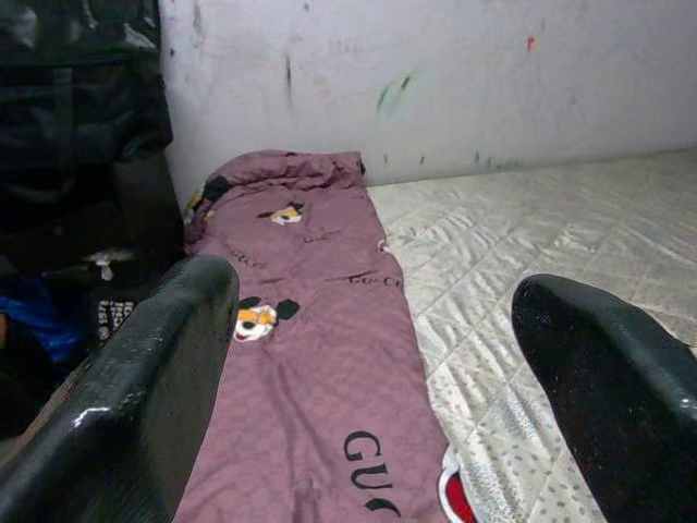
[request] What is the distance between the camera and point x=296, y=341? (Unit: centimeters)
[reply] I'd estimate 68cm.
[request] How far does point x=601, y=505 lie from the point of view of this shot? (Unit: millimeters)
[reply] Looks like 74mm.
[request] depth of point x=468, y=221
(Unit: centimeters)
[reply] Estimated at 109cm.
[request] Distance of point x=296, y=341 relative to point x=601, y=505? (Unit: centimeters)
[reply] The distance is about 63cm.
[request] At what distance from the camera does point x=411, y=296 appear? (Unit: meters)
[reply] That's 0.81m.
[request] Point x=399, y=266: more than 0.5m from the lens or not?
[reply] yep
